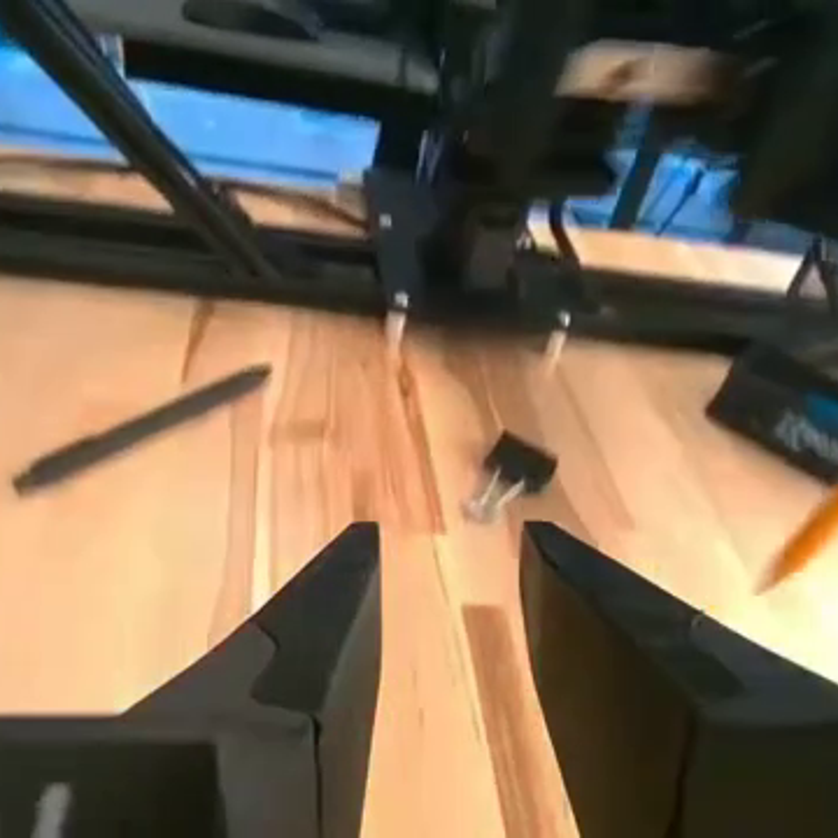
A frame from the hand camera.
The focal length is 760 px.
Estimate depth: the black pen @ column 57, row 466.
about 32.7cm

which way to nudge the arm for the small black binder clip @ column 517, row 464, left or right
right

How far sideways must you move the gripper to be aligned with the black pen @ column 57, row 466?
15.5cm to the left

